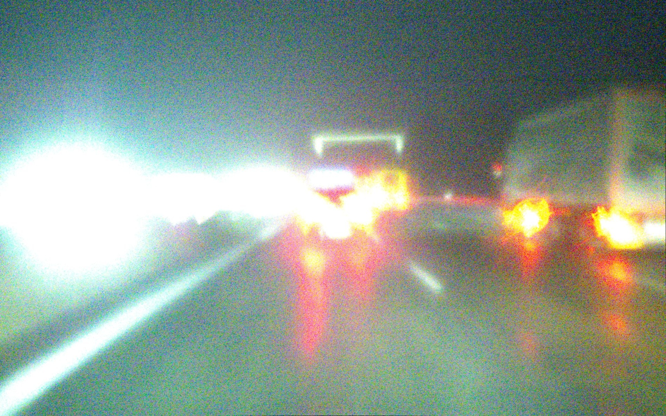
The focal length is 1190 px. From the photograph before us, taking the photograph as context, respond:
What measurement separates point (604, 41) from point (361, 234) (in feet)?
26.5

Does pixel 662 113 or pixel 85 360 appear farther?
pixel 662 113

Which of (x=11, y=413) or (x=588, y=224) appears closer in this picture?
(x=11, y=413)

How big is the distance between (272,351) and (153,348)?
1177 mm

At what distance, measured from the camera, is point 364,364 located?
10351mm

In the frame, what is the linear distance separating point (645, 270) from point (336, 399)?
62.7 ft

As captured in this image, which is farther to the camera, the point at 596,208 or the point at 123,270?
the point at 596,208

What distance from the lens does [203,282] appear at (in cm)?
1962

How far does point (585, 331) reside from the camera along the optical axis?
43.2ft

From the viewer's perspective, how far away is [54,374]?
9.78 metres

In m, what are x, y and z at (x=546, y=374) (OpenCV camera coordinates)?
(1.85, 1.45, 10.18)

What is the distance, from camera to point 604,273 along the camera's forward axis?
26619mm

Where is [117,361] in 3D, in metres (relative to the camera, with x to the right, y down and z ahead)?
(-1.90, 1.40, 10.63)

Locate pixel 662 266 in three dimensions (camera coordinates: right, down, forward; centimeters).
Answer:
(737, 138, 2643)

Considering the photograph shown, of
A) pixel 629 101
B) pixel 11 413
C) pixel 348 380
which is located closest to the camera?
pixel 11 413

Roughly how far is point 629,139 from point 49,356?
60.2 ft

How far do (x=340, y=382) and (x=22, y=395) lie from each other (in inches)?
99.6

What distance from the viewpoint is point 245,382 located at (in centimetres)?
934

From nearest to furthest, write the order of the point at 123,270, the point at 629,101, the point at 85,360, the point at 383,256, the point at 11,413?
the point at 11,413, the point at 85,360, the point at 123,270, the point at 629,101, the point at 383,256

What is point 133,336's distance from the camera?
12549 mm

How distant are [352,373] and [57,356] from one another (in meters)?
2.54

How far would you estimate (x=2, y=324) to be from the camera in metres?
11.4

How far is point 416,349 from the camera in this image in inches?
440
